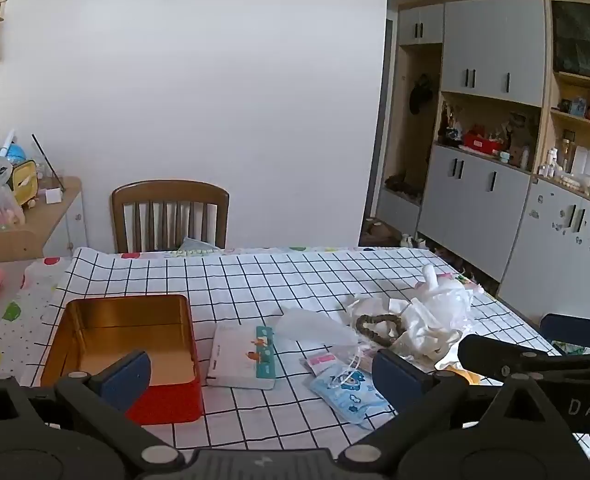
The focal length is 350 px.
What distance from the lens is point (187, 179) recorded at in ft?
4.319

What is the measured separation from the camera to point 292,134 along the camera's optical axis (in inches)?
55.82

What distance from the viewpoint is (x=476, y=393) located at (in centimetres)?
8.3

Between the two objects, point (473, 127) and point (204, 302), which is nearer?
point (204, 302)

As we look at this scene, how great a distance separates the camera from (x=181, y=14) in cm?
105.6

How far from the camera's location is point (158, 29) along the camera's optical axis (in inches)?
41.31

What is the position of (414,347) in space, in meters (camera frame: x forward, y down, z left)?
(0.493, 0.161, -0.187)

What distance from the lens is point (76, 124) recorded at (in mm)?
1058

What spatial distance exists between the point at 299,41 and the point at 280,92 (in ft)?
0.790

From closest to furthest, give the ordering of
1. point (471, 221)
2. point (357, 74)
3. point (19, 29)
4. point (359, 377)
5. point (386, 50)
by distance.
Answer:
point (359, 377)
point (19, 29)
point (357, 74)
point (471, 221)
point (386, 50)

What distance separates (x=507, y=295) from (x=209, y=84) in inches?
88.70

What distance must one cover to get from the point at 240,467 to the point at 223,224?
1243 millimetres

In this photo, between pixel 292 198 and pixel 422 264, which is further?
pixel 292 198

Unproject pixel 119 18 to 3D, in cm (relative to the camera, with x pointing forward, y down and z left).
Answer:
(97.0, -84.3, 61.9)

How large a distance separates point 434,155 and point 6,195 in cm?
287.3

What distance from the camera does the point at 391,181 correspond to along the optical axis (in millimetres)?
3366

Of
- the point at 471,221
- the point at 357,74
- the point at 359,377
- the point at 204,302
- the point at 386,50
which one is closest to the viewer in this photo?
the point at 359,377

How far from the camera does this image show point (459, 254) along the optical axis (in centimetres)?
254.4

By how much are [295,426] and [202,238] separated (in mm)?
1049

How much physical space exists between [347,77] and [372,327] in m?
1.227

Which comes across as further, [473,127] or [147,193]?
[473,127]

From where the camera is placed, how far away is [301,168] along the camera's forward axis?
1491mm

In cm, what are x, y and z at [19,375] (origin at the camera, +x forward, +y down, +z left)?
(32.9, 17.6, 36.8)
